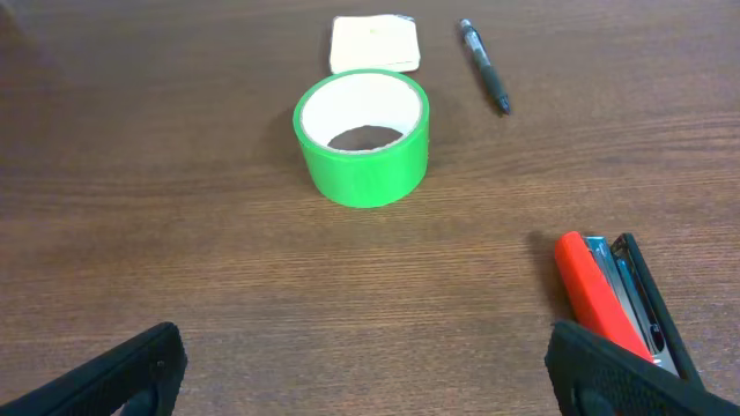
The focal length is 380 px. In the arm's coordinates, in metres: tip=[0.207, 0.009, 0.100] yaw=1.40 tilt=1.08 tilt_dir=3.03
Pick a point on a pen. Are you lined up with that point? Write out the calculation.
Pen: pixel (494, 87)
Spot straight below the gripper: (392, 408)
Offset right in the image ≈ 0.092 m
Offset up in the image ≈ 0.236 m
Image right, in the arm's axes = (cos(yaw), sin(yaw)) = (cos(1.40), sin(1.40)) = (0.170, 0.985)
Image up, in the arm's axes = (-sin(yaw), cos(yaw)) = (-0.985, 0.170)
Move = offset right × image right + offset up × image up = 0.092 × (0.170, 0.985) + 0.236 × (-0.985, 0.170) = (-0.217, 0.131) m
New position = tip + move = (0.207, 0.009) + (-0.217, 0.131) = (-0.010, 0.140) m
Distance to move = √((-0.217)² + 0.131²) = 0.253 m
Lined up (within 0.02 m)? 0.253 ≥ 0.02, so no
